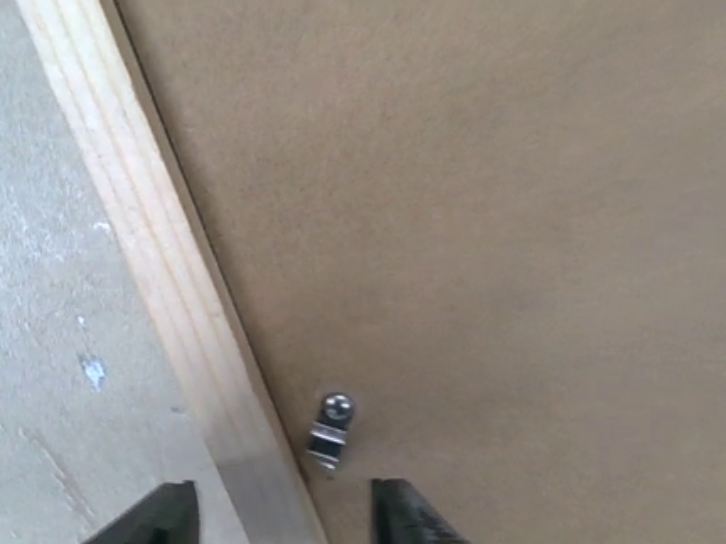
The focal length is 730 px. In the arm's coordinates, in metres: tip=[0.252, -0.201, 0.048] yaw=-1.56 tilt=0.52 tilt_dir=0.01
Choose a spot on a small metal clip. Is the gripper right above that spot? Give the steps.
Small metal clip: at (336, 408)
Where the gripper would land: (290, 455)
Offset right in the picture ≈ 0.011 m
Offset up in the picture ≈ 0.011 m
Picture right, in the arm's axes = (cos(yaw), sin(yaw)) = (cos(-1.56), sin(-1.56)) = (0.011, -1.000)
Picture up, in the arm's axes = (-sin(yaw), cos(yaw)) = (1.000, 0.011)
Move = offset right × picture right + offset up × picture up = 0.011 × (0.011, -1.000) + 0.011 × (1.000, 0.011) = (0.011, -0.011) m
Target = tip + move = (0.252, -0.201) + (0.011, -0.011) = (0.263, -0.212) m
Distance to move = √(0.011² + (-0.011)²) = 0.016 m
Lined up (within 0.02 m)? 0.016 < 0.02, so yes
